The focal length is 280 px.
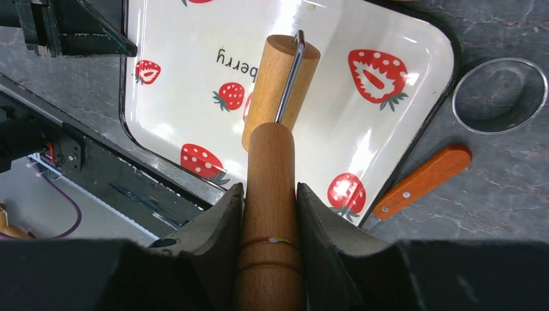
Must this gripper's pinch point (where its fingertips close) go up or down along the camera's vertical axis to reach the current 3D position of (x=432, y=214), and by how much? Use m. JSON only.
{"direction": "down", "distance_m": 0.046}

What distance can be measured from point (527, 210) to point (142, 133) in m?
0.473

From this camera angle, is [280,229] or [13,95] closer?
[280,229]

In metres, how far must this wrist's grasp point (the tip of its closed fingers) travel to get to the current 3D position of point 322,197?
0.206

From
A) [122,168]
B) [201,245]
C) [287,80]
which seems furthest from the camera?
[122,168]

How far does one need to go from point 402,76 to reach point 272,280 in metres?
0.238

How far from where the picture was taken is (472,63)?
0.240m

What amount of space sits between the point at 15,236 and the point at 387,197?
82.2cm

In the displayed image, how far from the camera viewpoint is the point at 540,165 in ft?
0.831

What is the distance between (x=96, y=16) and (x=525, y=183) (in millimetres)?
470

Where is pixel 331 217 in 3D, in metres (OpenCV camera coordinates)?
(0.020, 0.021, 0.095)

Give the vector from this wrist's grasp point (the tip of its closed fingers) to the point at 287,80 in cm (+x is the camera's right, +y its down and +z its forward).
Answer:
(1.1, -6.7, 3.2)

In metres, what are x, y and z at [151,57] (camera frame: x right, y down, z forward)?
(-0.154, -0.126, 0.353)

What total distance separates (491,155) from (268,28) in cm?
25.2

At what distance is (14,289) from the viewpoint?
31mm

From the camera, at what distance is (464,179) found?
0.281m

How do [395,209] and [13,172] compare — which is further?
[13,172]

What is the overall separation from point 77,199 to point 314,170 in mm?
477

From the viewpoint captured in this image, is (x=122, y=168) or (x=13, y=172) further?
(x=13, y=172)

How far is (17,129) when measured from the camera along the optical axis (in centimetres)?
44.2

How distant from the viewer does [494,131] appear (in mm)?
224

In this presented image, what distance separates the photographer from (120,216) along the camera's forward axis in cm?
50.9

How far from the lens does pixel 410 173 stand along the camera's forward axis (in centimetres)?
29.1

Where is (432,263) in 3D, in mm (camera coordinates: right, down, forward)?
(19, 12, 32)

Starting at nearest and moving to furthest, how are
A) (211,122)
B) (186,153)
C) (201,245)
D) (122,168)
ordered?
(201,245), (211,122), (186,153), (122,168)

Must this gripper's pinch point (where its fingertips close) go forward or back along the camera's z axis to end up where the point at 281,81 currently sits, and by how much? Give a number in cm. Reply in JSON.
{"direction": "forward", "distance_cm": 4.3}

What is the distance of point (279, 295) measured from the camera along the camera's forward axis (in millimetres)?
94
